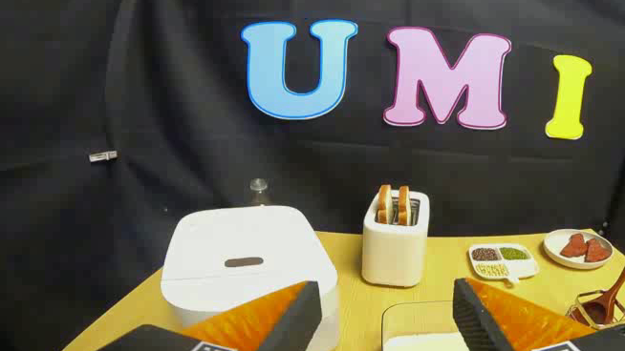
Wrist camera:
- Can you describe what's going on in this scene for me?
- A light wooden table holds a large white rounded appliance or box, a white toaster with bread in it, a small divided dish and a plate of reddish-brown pieces. Behind it hangs a black backdrop with a blue U, a pink M and a yellow I. The orange and black fingers of a gripper reach in from the bottom of the view.
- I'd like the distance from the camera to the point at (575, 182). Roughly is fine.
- Roughly 642 mm.
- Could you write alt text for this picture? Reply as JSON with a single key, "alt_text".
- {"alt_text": "A robot gripper's view of a table with white kitchen items and small dishes of food, in front of a black backdrop with colourful letters."}
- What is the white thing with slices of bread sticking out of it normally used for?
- It looks like a toaster, which is used to brown slices of bread.
